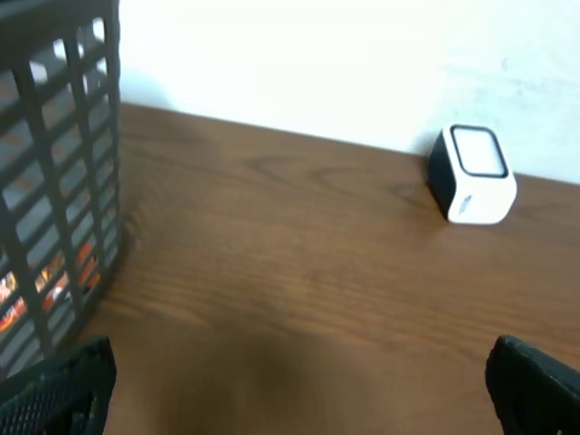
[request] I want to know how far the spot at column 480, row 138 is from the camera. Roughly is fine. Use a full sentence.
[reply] The spot at column 480, row 138 appears at a camera distance of 52 cm.
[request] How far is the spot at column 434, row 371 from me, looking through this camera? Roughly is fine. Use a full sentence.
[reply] From the look of it, the spot at column 434, row 371 is 35 cm from the camera.
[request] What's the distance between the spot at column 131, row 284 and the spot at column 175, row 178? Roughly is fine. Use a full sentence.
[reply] The spot at column 131, row 284 and the spot at column 175, row 178 are 16 cm apart.
